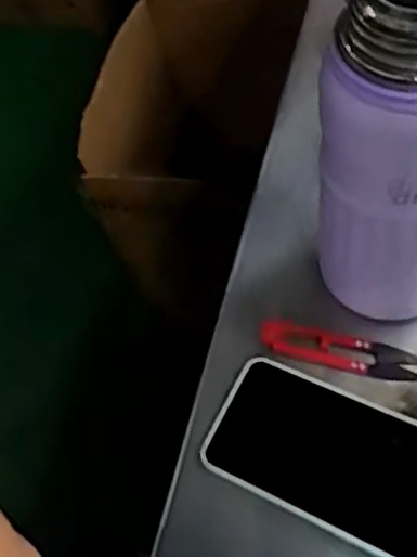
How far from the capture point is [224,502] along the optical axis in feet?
1.459

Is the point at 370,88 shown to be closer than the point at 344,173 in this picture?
Yes

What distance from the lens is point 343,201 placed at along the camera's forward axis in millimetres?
393

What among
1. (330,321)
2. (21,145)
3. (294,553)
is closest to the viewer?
(294,553)

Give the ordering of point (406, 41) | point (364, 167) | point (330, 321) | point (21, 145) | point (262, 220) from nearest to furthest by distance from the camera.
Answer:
point (406, 41)
point (364, 167)
point (330, 321)
point (262, 220)
point (21, 145)

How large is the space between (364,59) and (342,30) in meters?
0.019

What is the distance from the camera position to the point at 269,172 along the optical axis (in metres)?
0.568

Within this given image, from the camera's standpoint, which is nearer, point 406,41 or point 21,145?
point 406,41

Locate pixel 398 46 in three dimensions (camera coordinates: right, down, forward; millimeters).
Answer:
(80, -98, 307)

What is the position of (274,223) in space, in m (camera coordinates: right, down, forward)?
(0.053, -0.044, 0.586)

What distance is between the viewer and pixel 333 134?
14.20 inches

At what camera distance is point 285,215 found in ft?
1.951

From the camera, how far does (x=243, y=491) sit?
441 mm

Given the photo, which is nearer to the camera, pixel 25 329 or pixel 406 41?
pixel 406 41

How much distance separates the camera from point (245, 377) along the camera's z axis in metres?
0.468

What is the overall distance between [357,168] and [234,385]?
0.169 m

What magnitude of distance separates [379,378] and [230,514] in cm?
12.2

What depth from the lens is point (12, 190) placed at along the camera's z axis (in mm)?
1443

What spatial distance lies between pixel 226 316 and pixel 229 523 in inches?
5.34

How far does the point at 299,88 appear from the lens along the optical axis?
590 millimetres

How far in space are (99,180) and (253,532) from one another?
0.560 meters

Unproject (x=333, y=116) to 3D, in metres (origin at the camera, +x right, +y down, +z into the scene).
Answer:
(0.060, -0.078, 0.352)

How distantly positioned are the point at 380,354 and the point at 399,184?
0.147m
